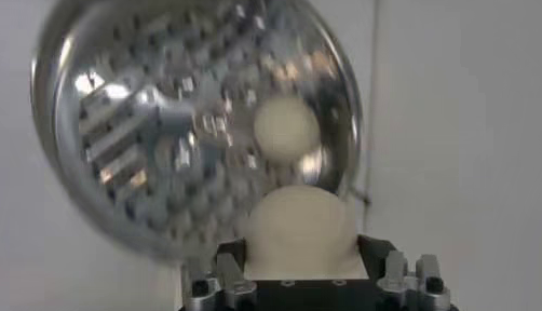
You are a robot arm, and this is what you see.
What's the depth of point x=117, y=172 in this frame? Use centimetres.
33.8 cm
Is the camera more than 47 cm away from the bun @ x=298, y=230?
no
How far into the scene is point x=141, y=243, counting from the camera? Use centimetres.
32.5 cm
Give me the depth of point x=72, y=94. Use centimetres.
33.4 cm
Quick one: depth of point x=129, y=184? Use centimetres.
33.9 cm
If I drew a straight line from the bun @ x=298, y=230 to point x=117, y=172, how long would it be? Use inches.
7.9 in
